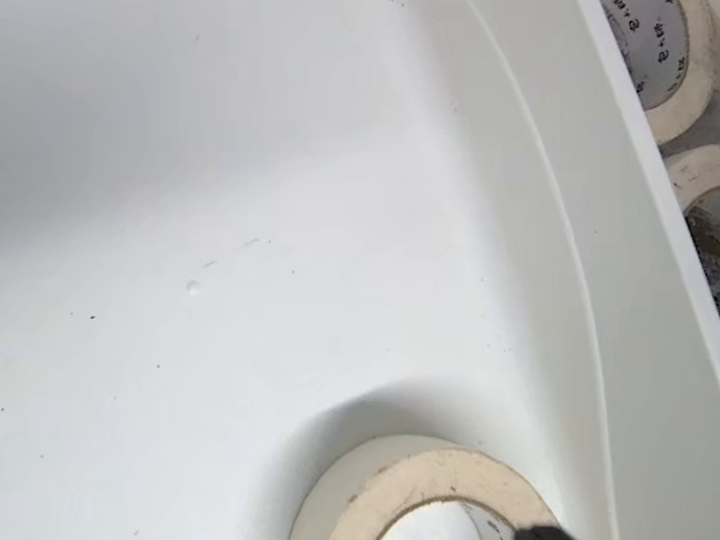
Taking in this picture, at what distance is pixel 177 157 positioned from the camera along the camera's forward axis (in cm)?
28.0

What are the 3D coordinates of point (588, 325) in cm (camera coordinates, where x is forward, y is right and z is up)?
(30.5, 9.2, -2.0)

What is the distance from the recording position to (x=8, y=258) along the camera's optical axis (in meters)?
0.251

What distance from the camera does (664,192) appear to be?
0.862ft

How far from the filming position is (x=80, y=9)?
26.8cm

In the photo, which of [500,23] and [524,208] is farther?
[524,208]

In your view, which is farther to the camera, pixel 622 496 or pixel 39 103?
pixel 622 496

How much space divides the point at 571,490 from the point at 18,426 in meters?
0.245

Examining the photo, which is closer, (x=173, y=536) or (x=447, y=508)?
(x=173, y=536)

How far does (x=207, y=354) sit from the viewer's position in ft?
0.914

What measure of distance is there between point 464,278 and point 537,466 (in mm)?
87

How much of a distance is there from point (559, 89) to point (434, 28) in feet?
0.244

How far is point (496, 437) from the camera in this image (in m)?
0.326

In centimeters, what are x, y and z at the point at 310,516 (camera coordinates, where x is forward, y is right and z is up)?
(27.7, -2.3, -9.3)

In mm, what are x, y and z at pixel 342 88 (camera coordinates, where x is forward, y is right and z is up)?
(312, -11, 83)

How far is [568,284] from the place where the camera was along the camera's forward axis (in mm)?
306

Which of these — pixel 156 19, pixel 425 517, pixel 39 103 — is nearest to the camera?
pixel 39 103

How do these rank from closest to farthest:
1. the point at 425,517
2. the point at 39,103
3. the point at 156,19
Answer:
the point at 39,103, the point at 156,19, the point at 425,517

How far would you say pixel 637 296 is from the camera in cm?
28.1

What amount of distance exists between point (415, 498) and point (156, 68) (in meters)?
0.202

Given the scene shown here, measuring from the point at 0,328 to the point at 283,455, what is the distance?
12.9 cm

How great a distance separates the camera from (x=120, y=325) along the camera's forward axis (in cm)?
26.6

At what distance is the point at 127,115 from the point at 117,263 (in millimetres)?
63
